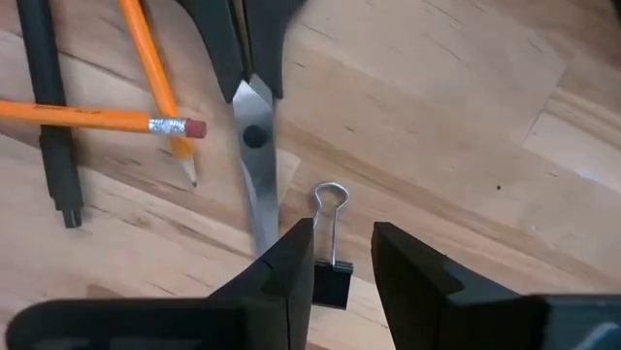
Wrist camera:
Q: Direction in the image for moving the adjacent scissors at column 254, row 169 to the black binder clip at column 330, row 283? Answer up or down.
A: down
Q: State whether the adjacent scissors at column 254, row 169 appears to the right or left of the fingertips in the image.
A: left
